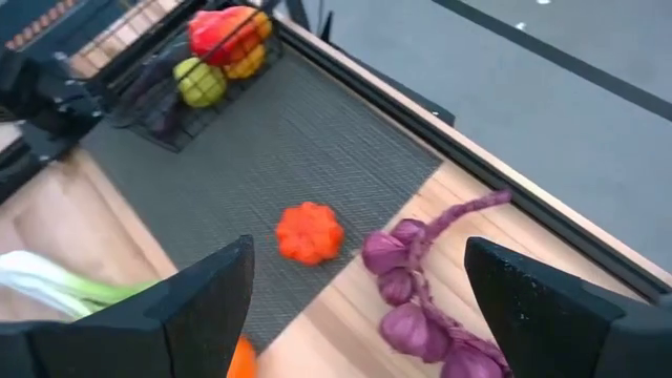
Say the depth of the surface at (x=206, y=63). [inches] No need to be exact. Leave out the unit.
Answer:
19
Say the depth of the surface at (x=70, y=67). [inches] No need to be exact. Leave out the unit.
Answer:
26
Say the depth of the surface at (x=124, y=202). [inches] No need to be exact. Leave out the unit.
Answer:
20
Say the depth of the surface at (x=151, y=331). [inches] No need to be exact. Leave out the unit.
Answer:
2
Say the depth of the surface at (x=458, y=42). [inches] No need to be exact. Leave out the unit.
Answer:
61
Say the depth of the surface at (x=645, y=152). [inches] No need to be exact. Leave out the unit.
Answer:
50
